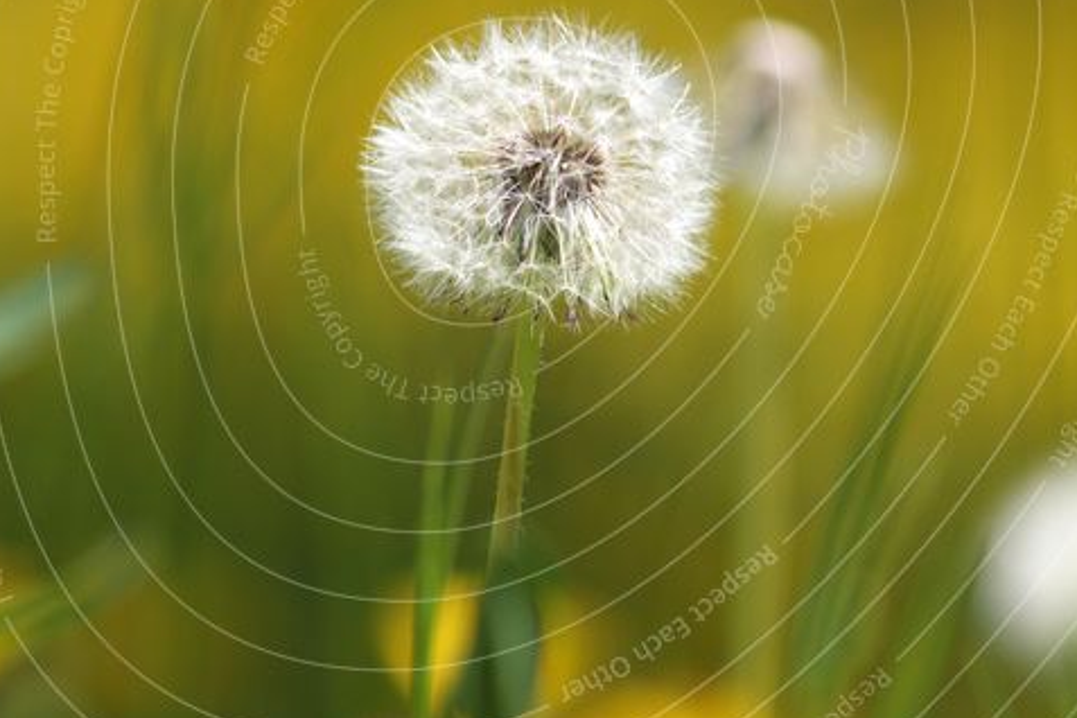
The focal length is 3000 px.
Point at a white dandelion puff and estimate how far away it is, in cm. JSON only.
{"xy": [545, 174], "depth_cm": 37.2}
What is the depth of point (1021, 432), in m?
0.409
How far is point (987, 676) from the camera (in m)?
0.408
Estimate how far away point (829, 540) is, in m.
0.406
